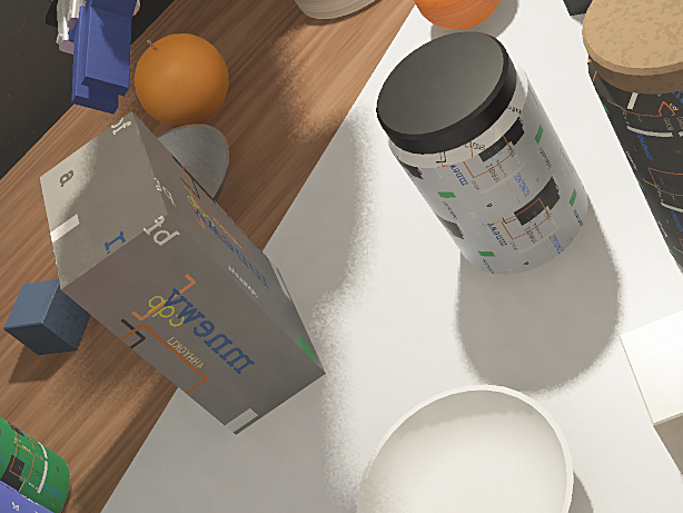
The block near (x=47, y=318) lies at a distance from the spot at (x=131, y=319) of about 0.21 m.
The spot at (x=313, y=397) lies at a distance from the spot at (x=385, y=316) of about 0.06 m.
The spot at (x=19, y=405) lies at a distance from the spot at (x=189, y=108) of about 0.25 m.
The spot at (x=30, y=451) lies at a distance from the spot at (x=29, y=391) of about 0.11 m.
